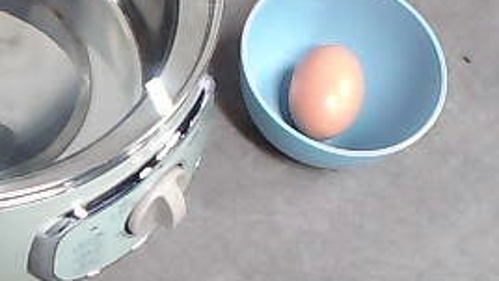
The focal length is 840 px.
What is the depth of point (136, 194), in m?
0.36
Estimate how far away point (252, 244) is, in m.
0.49
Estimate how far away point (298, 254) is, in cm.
48.8
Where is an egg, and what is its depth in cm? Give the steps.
Position in the image: (328, 88)
Edge pixels: (289, 93), (364, 93)
Span in the image = 364 - 289 = 75 px
Actual span: about 4.3 cm
Depth = focal length * actual span / span in the image = 840 * 4.3 / 75 = 48.2 cm
